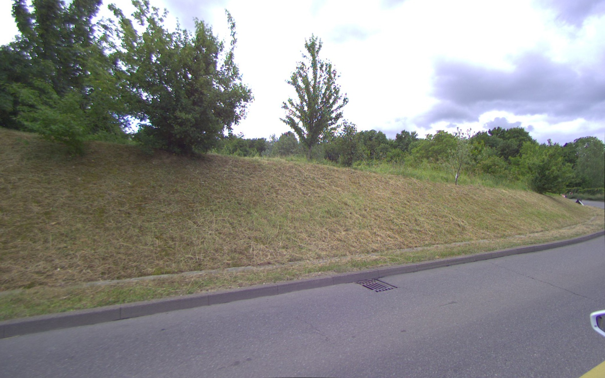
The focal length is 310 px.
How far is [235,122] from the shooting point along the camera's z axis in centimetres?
1011

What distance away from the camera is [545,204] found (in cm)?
1749

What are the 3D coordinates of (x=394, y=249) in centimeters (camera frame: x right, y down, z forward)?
(211, 132, 726)

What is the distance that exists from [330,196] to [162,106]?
206 inches

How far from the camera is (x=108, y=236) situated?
550 cm

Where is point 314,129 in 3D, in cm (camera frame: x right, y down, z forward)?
(38, -244, 1275)

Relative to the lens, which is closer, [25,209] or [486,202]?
[25,209]

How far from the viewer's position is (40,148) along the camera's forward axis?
6.91 m

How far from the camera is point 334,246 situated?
7151 mm

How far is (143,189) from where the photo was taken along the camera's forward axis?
6.97m

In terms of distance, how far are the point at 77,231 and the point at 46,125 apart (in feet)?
9.42

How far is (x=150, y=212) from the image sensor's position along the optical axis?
6.38 metres

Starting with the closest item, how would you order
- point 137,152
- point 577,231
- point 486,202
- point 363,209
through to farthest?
1. point 137,152
2. point 363,209
3. point 577,231
4. point 486,202

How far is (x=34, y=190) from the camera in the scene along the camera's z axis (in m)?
5.87

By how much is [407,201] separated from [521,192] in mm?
11297

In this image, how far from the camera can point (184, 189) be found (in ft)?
24.3

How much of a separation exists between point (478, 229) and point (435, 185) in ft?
10.9

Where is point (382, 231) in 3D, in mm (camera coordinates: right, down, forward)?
(2126, 1043, 8460)

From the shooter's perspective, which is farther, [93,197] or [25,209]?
[93,197]

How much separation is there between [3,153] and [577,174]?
83827 mm

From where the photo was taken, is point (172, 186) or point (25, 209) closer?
point (25, 209)

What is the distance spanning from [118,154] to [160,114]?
1.54 m

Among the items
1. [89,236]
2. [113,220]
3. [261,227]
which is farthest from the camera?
[261,227]
